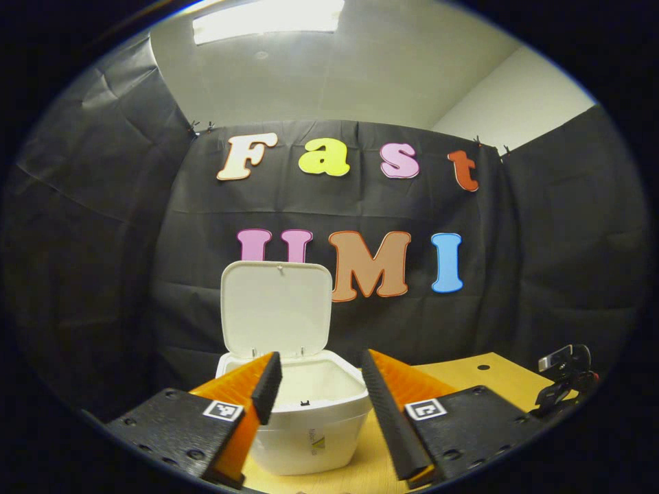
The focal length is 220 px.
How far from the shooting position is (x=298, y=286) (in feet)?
1.122

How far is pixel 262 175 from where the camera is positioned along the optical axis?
852 millimetres

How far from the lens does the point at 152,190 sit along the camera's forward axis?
0.653 m

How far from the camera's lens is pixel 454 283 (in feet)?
2.559

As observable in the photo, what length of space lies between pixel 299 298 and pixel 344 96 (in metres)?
2.053

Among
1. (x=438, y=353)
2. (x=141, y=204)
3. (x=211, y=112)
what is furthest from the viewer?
(x=211, y=112)

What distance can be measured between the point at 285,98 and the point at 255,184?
1381 millimetres

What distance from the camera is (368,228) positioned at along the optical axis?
32.38 inches

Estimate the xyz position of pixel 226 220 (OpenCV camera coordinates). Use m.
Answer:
(-0.427, -0.126, 0.821)

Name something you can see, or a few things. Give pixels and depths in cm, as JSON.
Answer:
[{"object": "bin lid", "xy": [276, 307], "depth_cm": 32.6}]

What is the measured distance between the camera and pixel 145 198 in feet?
2.019

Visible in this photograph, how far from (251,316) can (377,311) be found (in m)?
0.594

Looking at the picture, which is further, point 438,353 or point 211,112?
point 211,112

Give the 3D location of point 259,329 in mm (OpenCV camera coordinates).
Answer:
(-112, 150, 310)

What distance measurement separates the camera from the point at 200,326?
2.400 feet

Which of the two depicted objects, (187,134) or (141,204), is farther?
(187,134)

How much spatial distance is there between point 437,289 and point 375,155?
2.321 feet

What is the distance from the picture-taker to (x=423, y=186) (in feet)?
2.772
